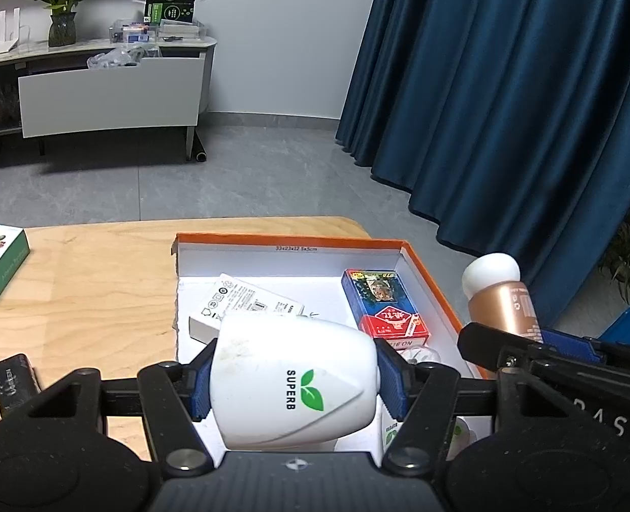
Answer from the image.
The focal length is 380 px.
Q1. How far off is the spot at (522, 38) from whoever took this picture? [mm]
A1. 852 mm

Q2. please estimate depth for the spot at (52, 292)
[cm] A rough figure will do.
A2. 28 cm

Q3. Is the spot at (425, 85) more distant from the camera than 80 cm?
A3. yes

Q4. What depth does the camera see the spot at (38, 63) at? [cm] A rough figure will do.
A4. 86 cm

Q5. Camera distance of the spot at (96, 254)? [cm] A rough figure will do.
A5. 33 cm

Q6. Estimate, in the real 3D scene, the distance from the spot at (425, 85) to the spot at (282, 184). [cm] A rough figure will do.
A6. 66 cm

